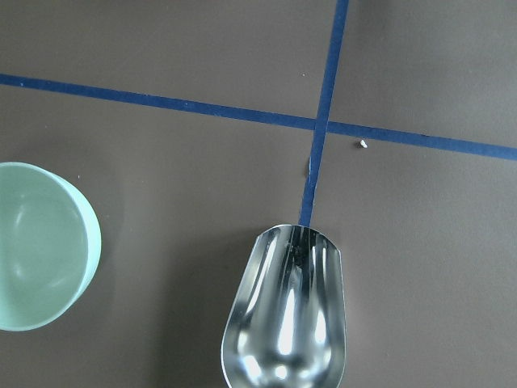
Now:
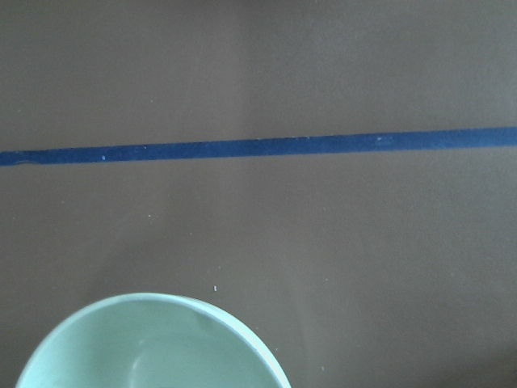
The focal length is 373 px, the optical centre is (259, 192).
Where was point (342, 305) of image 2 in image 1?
[148, 197]
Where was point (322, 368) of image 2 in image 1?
[131, 229]
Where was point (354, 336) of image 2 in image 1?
[151, 214]
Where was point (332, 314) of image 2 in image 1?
[142, 200]
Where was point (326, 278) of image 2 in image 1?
[142, 180]
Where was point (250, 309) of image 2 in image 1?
[97, 191]
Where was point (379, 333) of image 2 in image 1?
[165, 214]
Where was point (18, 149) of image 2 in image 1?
out of view
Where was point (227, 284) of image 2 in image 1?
[86, 175]
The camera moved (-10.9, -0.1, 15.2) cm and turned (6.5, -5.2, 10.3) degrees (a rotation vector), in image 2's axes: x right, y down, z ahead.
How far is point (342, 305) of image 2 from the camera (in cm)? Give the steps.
Same point in image 1: (148, 197)
Lens distortion: small
Corrected for the turn = (148, 197) rotated by (-6.5, 5.2, -10.3) degrees = (189, 255)
Parallax in x = 189 - 342 = -153 px
Pixels from centre = 189 - 259 = -70 px
Depth = (focal length * move right - pixels from centre * move ahead) / parallax = (373 * (-10.9) - (-70) * 15.2) / (-153) = (-4065.7 - (-1064)) / (-153) = -3001.7 / (-153) = 19.6 cm
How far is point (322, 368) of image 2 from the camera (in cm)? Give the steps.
Same point in image 1: (131, 229)
Lens distortion: small
Corrected for the turn = (131, 229) rotated by (-6.5, 5.2, -10.3) degrees = (178, 290)
Parallax in x = 178 - 322 = -144 px
Pixels from centre = 178 - 259 = -81 px
Depth = (focal length * move right - pixels from centre * move ahead) / parallax = (373 * (-10.9) - (-81) * 15.2) / (-144) = (-4065.7 - (-1231.2)) / (-144) = -2834.5 / (-144) = 19.7 cm
